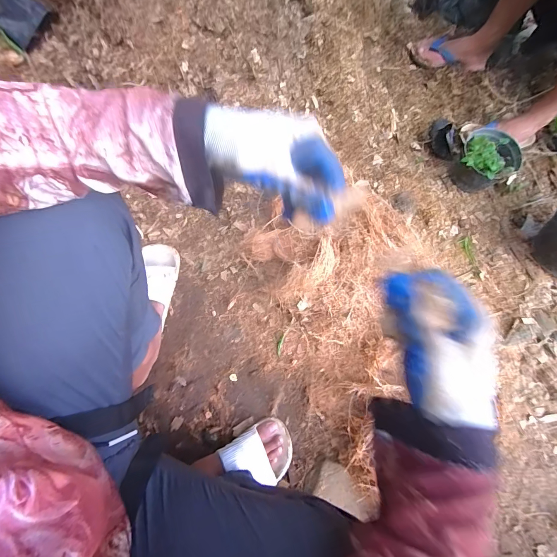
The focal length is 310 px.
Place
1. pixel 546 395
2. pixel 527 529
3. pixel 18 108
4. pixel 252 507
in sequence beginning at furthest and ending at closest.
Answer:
pixel 546 395, pixel 527 529, pixel 252 507, pixel 18 108

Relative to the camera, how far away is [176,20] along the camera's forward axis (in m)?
0.686

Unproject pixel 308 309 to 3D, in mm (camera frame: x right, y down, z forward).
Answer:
(65, 67, 682)

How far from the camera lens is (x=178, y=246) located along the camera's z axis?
780mm

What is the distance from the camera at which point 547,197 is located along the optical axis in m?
0.866

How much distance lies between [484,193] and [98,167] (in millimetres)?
948

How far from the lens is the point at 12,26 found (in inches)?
34.07

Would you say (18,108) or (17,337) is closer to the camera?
(18,108)

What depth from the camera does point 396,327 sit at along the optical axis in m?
0.253

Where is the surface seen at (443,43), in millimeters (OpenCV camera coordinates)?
(501, -715, 953)

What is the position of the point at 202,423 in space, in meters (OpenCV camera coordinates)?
(-0.166, 0.315, 0.680)

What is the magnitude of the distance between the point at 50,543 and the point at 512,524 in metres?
0.851

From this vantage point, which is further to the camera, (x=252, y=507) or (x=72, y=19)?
(x=72, y=19)

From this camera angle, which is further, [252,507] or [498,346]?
[498,346]

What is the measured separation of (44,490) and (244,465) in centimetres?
42.8

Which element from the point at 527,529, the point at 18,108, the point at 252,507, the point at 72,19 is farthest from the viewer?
the point at 72,19

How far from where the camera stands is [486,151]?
2.518 feet

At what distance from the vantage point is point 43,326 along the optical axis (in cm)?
36.4

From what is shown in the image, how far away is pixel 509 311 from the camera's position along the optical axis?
0.771m

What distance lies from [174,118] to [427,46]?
3.484 ft

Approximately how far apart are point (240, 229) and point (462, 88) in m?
0.827

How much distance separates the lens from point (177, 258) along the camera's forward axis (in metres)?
0.745

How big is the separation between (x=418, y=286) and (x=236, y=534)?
11.92 inches
